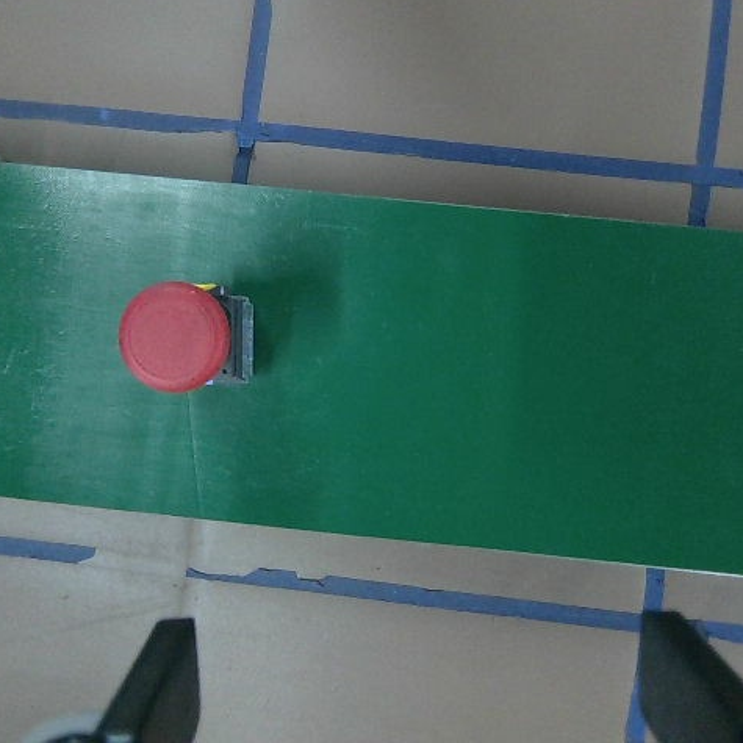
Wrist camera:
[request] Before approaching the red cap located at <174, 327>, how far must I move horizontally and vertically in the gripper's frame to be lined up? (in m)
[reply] left: 0.079 m, up: 0.060 m
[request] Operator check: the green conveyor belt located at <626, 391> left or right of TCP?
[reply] right
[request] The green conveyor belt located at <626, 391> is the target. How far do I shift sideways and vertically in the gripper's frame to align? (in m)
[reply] right: 0.105 m, up: 0.029 m
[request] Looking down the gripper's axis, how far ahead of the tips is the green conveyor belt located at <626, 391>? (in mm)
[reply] 164 mm
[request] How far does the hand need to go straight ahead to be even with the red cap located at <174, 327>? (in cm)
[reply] 10.7 cm
